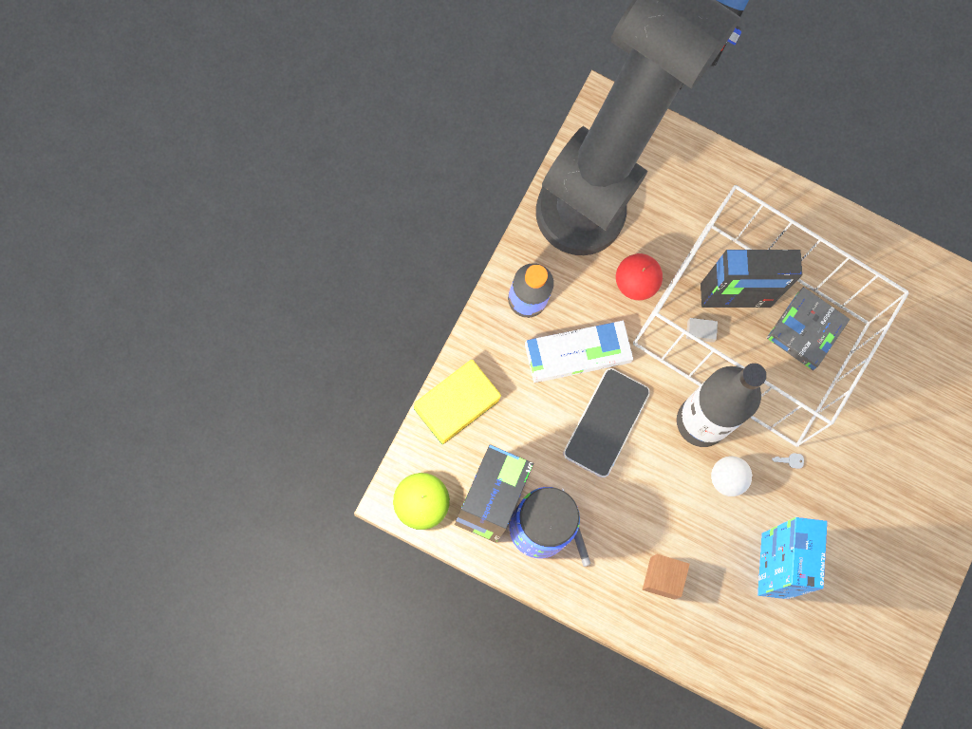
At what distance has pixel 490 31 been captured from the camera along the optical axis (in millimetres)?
3052

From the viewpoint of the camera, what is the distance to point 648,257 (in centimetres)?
218.9

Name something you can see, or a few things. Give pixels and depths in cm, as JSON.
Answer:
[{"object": "box", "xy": [808, 328], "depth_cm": 220.9}]

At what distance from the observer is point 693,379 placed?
2203 mm

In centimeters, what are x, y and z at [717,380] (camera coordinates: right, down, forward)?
(30.2, 2.0, 199.6)

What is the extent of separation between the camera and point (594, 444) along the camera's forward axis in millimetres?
2166

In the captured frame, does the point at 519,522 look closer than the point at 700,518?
Yes

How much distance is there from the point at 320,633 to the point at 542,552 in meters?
0.826

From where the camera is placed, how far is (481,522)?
201.1 cm

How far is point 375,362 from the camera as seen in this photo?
2879 mm

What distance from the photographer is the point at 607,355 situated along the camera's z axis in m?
2.180

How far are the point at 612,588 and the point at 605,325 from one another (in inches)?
14.73

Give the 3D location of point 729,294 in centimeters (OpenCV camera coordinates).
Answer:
(34.5, -9.9, 216.9)

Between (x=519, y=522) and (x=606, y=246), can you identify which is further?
(x=606, y=246)

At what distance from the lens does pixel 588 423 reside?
7.128 feet

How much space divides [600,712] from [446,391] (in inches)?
35.52

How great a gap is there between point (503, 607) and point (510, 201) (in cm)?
78.1
